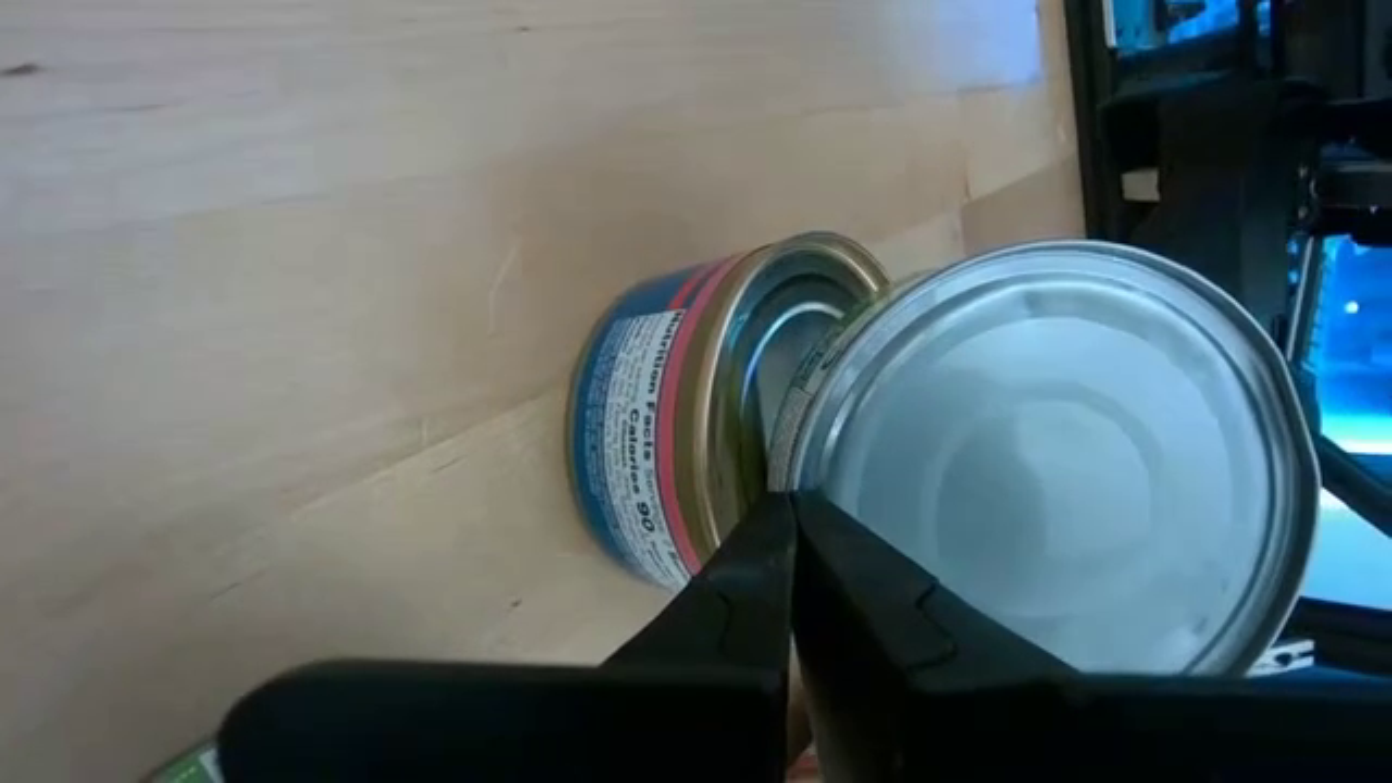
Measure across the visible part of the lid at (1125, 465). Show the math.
Real size ≈ 8.3 cm
Opposite edges: (876, 310), (1299, 574)
Apparent size = √((1299 - 876)² + (574 - 310)²) = 499 px
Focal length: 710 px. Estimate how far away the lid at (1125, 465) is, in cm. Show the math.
Depth = focal length · real size / apparent size = 710 · 8.3 / 499 = 11.8 cm
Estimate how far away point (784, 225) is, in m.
0.215
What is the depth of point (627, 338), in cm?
14.7
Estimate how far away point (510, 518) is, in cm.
14.1
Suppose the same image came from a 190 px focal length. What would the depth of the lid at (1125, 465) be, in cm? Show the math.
Depth = focal length · real size / apparent size = 190 · 8.3 / 499 = 3.2 cm
